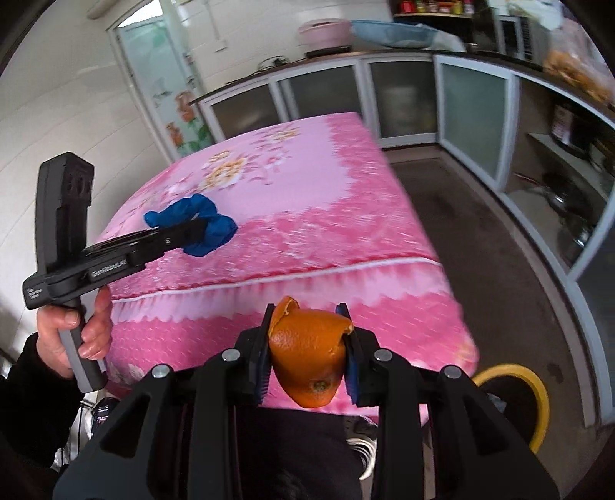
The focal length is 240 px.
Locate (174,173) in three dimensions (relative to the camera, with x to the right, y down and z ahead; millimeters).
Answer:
(-443, -253, 671)

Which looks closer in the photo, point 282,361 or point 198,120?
point 282,361

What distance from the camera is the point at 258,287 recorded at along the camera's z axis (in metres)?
0.266

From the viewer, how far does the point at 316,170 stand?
1.406 feet

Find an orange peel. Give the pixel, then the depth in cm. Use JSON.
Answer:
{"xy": [311, 354], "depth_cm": 8.0}

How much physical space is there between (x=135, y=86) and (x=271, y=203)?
216.2 centimetres

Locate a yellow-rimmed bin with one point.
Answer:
(538, 396)

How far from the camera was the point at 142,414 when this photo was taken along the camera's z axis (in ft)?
0.154

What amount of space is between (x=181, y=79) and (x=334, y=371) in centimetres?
265.8

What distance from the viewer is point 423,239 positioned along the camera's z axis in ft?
0.920

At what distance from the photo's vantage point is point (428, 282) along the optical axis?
23.0 cm

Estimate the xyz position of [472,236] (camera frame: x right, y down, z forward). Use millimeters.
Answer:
(735, -59, 865)

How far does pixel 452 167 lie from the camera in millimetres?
1196

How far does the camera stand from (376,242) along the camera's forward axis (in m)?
0.274

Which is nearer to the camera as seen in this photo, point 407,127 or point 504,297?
point 504,297

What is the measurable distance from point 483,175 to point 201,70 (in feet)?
6.540

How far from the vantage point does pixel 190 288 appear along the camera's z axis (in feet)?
0.952

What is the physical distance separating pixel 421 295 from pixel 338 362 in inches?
6.79
